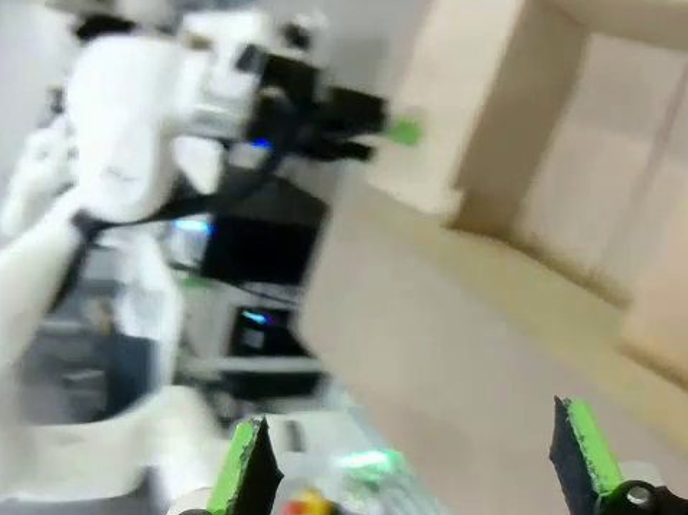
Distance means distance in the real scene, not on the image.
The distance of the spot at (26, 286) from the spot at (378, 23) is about 219.9 cm.
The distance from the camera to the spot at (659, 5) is 32.8 cm.
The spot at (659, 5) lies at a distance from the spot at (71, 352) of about 473.3 cm.
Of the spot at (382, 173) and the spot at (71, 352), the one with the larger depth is the spot at (71, 352).
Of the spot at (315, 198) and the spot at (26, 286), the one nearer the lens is the spot at (26, 286).
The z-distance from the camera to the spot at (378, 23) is 231.5 cm.
